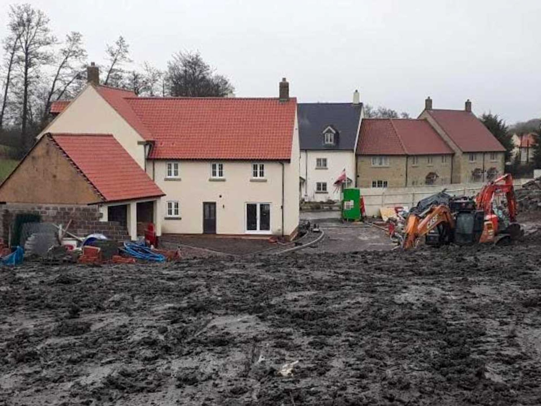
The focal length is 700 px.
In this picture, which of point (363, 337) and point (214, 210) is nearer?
point (363, 337)

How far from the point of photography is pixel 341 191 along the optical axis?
55.8 meters

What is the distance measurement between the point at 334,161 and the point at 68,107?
1081 inches

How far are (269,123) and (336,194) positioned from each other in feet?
73.0

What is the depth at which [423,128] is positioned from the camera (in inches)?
2512

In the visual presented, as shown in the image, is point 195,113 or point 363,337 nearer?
point 363,337

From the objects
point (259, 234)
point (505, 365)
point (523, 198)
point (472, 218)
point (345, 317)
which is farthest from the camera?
point (523, 198)

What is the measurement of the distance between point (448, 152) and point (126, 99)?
33.9m

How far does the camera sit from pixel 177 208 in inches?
1407

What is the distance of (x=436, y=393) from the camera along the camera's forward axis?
7.91m

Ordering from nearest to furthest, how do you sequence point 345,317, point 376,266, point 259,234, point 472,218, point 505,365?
point 505,365, point 345,317, point 376,266, point 472,218, point 259,234

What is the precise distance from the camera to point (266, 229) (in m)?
35.4

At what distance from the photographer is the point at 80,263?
20281 millimetres

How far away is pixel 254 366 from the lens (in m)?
8.98

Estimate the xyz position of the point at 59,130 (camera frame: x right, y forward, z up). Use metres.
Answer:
(-10.87, 35.97, 3.72)

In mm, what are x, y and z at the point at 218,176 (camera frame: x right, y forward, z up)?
(-2631, 35562, 1369)

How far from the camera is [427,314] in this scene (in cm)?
1194

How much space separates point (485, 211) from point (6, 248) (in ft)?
55.9

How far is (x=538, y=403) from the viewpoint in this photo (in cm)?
754

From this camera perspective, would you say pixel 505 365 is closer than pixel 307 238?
Yes

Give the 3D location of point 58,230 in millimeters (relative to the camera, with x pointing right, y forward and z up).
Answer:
(-7200, 23734, -923)

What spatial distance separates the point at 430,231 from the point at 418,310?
13.0 metres

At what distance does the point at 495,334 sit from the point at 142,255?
13834mm
